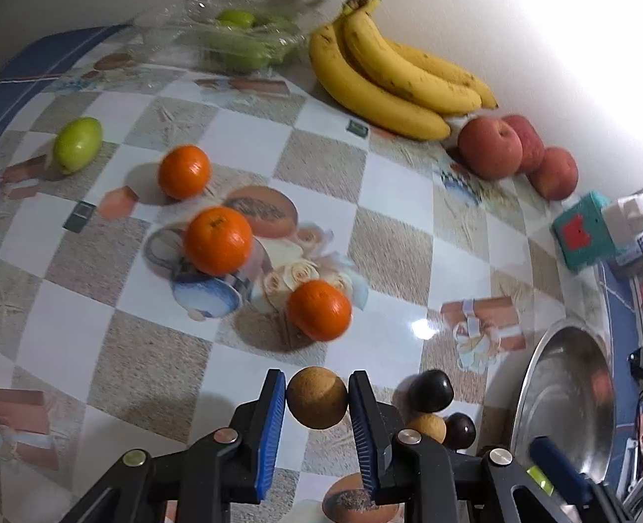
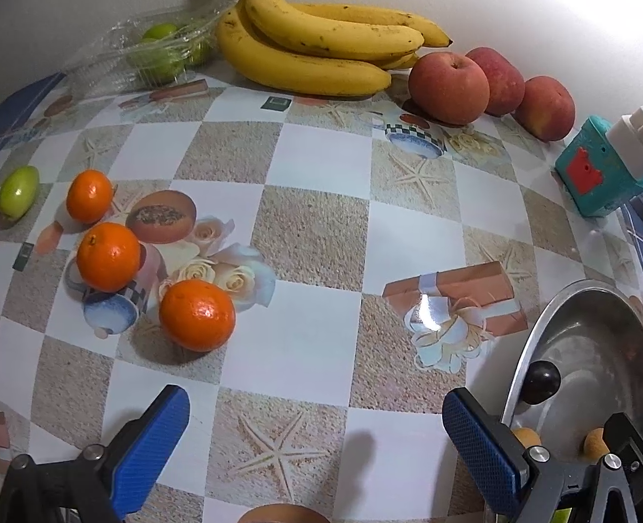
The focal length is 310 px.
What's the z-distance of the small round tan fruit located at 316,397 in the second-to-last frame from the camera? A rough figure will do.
approx. 4 in

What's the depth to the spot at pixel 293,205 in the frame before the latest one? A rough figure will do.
approx. 8 in

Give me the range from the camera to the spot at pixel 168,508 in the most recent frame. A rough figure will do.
approx. 4 in

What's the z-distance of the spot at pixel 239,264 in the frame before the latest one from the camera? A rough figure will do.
approx. 7 in

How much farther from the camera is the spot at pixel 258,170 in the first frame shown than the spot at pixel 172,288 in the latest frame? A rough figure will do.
4 in

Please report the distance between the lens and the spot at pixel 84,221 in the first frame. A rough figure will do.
approx. 6 in

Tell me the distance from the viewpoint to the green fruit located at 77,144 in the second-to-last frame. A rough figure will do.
approx. 6 in

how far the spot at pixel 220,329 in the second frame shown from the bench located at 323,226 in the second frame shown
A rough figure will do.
approx. 3 in

